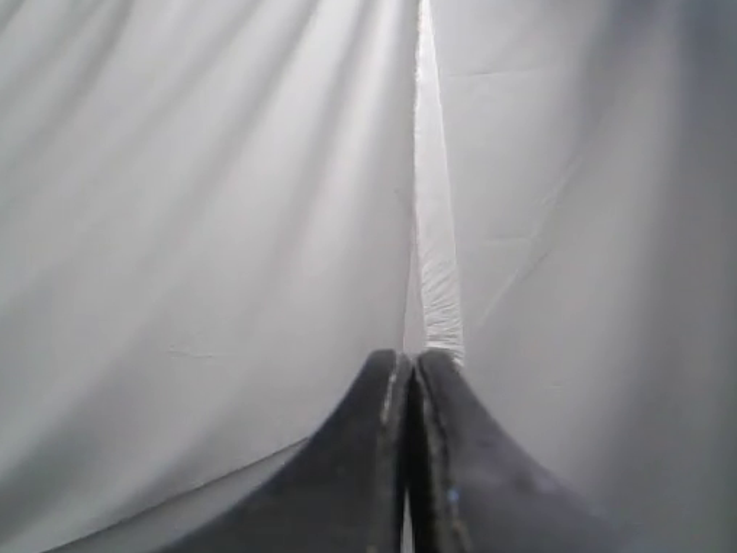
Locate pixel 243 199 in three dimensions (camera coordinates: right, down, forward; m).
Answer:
(-0.194, -0.120, 1.113)

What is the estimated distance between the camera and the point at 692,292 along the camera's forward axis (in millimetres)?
1076

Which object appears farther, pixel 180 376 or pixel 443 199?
pixel 180 376

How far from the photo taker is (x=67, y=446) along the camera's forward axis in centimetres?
120.3

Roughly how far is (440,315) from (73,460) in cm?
64.0

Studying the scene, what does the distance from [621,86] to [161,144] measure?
70.4 cm

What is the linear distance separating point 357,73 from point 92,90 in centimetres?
40.9

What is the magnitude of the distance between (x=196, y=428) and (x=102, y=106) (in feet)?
1.74

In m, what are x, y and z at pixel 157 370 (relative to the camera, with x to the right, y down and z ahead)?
(-0.336, 0.149, 1.173)

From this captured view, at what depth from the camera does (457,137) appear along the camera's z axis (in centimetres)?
107.2

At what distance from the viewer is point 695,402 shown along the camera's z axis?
109.9 cm

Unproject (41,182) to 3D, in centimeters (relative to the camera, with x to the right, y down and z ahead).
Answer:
(-50.6, -14.7, 113.4)

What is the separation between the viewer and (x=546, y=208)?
3.543 ft

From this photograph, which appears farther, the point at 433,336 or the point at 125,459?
the point at 125,459

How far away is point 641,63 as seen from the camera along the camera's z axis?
40.85 inches

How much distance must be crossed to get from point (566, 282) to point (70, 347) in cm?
78.8

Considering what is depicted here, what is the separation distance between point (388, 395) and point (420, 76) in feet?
3.34

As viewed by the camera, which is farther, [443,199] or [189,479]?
[189,479]

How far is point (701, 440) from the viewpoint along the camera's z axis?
1.11m

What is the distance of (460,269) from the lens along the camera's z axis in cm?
110.7

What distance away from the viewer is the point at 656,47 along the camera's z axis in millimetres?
1033
